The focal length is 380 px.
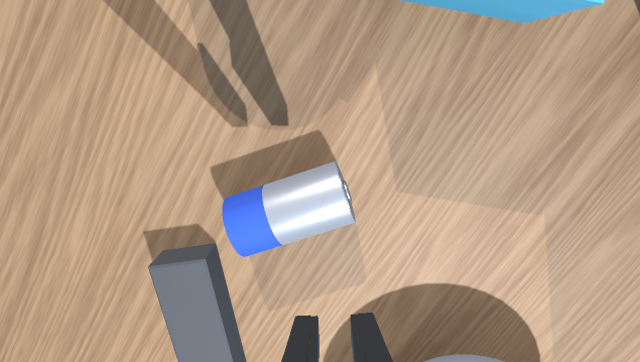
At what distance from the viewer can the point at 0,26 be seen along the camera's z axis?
0.642ft

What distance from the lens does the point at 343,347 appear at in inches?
9.55

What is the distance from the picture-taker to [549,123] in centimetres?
20.0

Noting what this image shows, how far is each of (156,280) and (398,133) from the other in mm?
152

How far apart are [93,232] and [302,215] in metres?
0.131

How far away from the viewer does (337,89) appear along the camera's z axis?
0.199 meters

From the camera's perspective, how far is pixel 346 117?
202 millimetres

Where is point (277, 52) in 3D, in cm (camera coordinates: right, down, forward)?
(-2.1, -6.5, 19.5)

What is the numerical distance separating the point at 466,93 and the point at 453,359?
0.471 feet

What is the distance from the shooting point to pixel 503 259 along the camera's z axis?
0.222m

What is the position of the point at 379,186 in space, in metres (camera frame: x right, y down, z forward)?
(0.034, 0.003, 0.212)

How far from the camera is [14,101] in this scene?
0.675ft

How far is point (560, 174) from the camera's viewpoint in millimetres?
207

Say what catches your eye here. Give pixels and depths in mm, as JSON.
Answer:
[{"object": "battery", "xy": [287, 210], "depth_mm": 183}, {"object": "block", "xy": [200, 319], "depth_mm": 214}]
